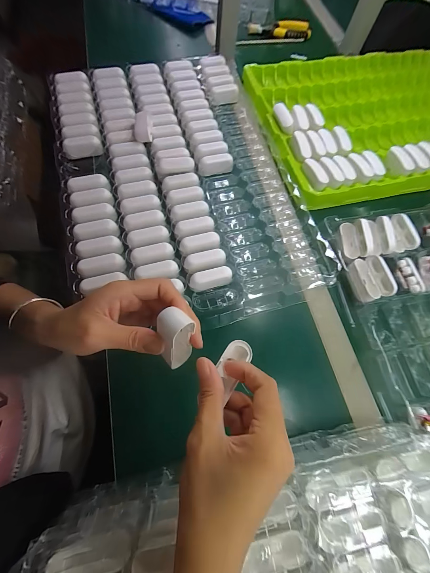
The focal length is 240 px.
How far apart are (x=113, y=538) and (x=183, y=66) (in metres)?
0.756

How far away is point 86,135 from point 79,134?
1.2cm

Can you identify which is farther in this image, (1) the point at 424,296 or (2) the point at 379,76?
(2) the point at 379,76

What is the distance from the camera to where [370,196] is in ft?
1.513

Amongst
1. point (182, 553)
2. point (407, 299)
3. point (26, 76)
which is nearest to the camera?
point (182, 553)

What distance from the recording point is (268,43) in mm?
650

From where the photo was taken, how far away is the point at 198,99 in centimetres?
48.9

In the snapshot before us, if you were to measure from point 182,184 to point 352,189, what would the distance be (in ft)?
1.002

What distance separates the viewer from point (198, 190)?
0.408m

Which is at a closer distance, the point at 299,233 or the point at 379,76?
the point at 299,233

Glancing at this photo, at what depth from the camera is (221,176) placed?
0.450 m

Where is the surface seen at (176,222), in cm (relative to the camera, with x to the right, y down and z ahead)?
(-6.1, -10.1, 38.4)

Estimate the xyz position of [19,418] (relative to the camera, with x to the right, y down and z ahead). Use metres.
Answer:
(-0.212, 0.143, 0.264)

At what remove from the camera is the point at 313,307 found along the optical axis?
0.371m

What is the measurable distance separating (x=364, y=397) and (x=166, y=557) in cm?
29.3

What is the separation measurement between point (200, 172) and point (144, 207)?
125 millimetres

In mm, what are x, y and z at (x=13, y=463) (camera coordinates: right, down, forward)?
(-205, 180, 248)

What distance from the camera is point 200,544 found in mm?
133

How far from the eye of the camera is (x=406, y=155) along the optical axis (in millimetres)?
459

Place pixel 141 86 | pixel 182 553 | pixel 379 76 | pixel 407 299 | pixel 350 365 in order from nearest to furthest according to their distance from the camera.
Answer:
pixel 182 553 → pixel 350 365 → pixel 407 299 → pixel 141 86 → pixel 379 76

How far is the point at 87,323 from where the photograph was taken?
198 millimetres

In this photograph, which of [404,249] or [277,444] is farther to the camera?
[404,249]

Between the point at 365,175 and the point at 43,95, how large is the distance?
4.957 ft
